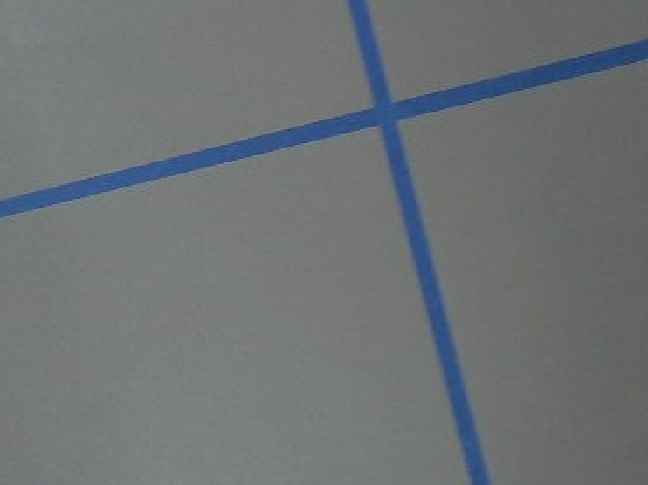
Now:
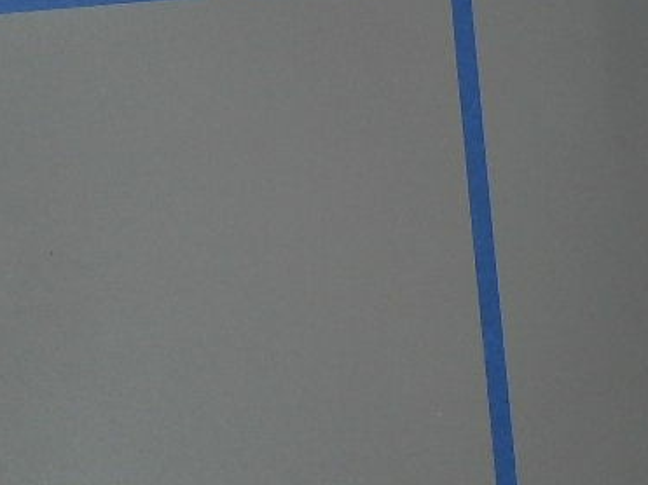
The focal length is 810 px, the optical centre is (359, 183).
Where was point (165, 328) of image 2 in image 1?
[187, 457]
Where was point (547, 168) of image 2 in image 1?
[490, 285]
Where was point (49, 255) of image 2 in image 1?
[88, 406]
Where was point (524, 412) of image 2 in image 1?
out of view
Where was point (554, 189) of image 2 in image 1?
[499, 303]
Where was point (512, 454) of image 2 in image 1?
out of view
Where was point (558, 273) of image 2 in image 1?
[512, 377]
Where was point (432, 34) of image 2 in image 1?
[371, 179]
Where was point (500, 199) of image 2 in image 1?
[452, 318]
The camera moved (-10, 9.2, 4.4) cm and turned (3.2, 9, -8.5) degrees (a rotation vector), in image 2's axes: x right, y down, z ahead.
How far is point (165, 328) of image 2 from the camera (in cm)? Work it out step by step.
Match in image 1: (187, 457)
Lens distortion: small
Corrected for the turn = (187, 457) rotated by (-3.2, -9, 8.5) degrees = (-2, 484)
Parallax in x = -2 - 165 = -167 px
Pixels from centre = -2 - 359 = -361 px
Depth = (focal length · move right - pixels from centre · move ahead) / parallax = (810 · (-10) - (-361) · 4.4) / (-167) = (-8100 - (-1588.4)) / (-167) = -6511.6 / (-167) = 39.0 cm
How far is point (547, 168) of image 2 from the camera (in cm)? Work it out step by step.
Match in image 1: (490, 285)
Lens distortion: small
Corrected for the turn = (490, 285) rotated by (-3.2, -9, 8.5) degrees = (343, 339)
Parallax in x = 343 - 547 = -204 px
Pixels from centre = 343 - 359 = -16 px
Depth = (focal length · move right - pixels from centre · move ahead) / parallax = (810 · (-10) - (-16) · 4.4) / (-204) = (-8100 - (-70.4)) / (-204) = -8029.6 / (-204) = 39.4 cm
